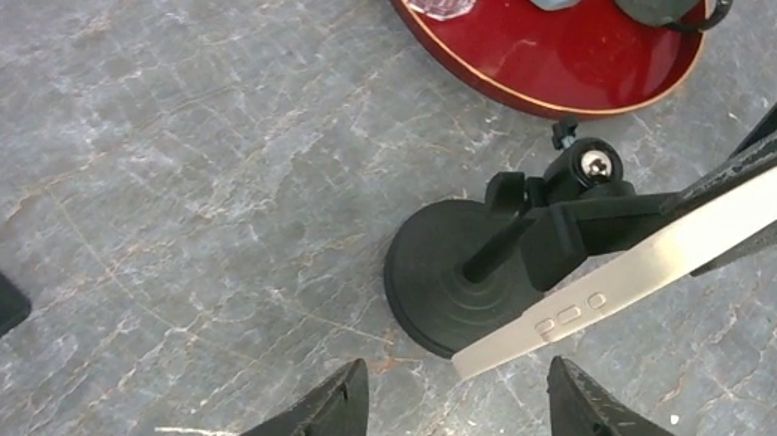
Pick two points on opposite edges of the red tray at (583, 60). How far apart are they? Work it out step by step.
Real size ≈ 24.1 cm
Edges: (398, 12), (686, 77)
Apparent size = √((686 − 398)² + (77 − 12)²) = 295 px
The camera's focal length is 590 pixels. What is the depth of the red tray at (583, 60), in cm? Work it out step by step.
Depth = focal length × real size ÷ apparent size = 590 × 24.1 ÷ 295 = 48.2 cm
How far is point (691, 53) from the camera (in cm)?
49.9
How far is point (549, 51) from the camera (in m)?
0.476
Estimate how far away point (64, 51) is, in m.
0.362
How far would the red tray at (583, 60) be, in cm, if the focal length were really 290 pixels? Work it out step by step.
Depth = focal length × real size ÷ apparent size = 290 × 24.1 ÷ 295 = 23.7 cm
